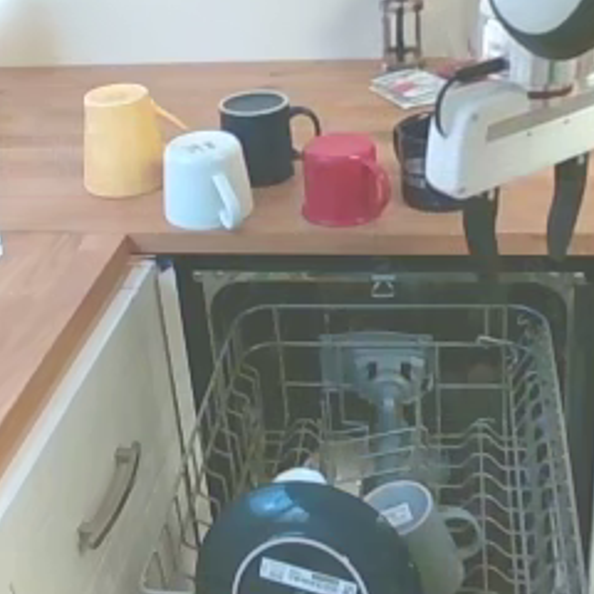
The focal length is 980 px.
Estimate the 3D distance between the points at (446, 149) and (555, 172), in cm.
15.1
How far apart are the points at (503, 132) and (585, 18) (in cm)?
17.7
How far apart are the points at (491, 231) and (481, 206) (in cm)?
2.6
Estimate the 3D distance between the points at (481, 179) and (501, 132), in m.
0.04
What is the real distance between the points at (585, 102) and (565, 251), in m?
0.14
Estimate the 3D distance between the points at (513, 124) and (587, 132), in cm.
9.1
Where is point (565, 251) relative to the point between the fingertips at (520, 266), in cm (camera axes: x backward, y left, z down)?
-1.2, -4.1, -1.2
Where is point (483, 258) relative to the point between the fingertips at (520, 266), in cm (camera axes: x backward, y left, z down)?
4.1, 4.0, -1.0
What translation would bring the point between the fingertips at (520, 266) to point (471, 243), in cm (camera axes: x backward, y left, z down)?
3.6, 4.9, -2.1
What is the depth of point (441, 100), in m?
0.72
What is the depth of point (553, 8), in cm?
58.9
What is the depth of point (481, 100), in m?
0.72
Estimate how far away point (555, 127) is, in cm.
78.3
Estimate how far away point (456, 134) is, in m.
0.72
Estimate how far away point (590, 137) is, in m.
0.81
